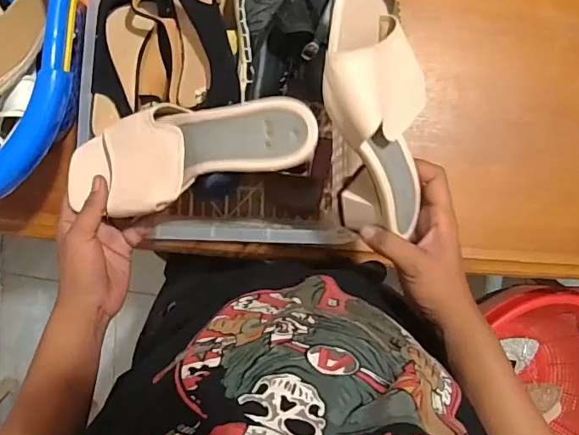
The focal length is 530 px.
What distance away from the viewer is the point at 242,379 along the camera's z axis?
30.9 centimetres

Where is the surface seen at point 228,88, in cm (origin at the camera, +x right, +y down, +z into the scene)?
(-6.3, -13.6, 53.9)

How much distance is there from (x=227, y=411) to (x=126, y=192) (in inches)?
9.37

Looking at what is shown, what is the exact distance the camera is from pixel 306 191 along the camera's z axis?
679mm

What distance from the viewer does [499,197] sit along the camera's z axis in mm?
716

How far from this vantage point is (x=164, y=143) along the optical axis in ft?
1.449

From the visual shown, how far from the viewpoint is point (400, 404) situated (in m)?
0.294

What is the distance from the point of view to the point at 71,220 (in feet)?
1.524

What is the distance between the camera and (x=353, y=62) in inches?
14.93

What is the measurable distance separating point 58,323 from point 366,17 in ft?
1.210

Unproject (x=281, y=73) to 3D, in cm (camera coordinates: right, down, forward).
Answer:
(-0.7, -16.3, 57.9)

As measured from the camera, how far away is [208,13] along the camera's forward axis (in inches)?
21.01

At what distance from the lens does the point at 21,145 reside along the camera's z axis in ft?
1.584

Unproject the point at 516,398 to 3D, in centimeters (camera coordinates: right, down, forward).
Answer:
(20.7, 16.0, 42.0)
